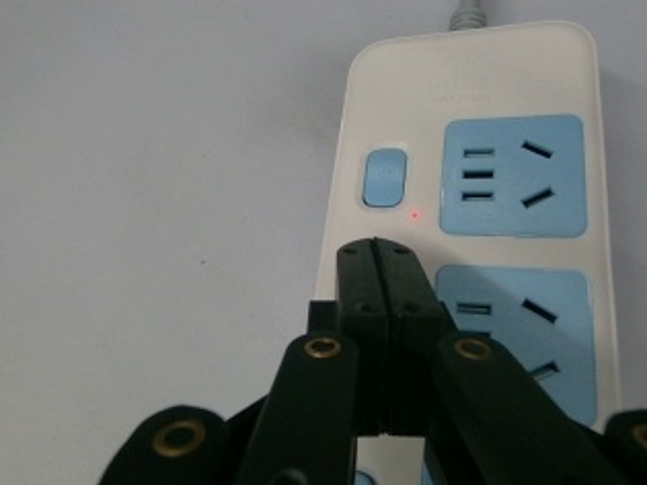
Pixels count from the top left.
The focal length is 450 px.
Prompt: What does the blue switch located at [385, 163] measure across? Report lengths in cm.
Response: 1.1 centimeters

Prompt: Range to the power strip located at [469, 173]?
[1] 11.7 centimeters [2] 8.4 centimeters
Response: 1

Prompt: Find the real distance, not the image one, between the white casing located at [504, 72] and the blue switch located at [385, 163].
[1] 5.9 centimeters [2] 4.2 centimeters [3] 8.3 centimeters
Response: 2

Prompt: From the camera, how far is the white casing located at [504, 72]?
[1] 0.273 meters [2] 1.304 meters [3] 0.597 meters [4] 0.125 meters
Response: 4

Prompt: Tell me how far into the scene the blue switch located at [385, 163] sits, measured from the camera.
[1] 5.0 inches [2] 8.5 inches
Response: 1

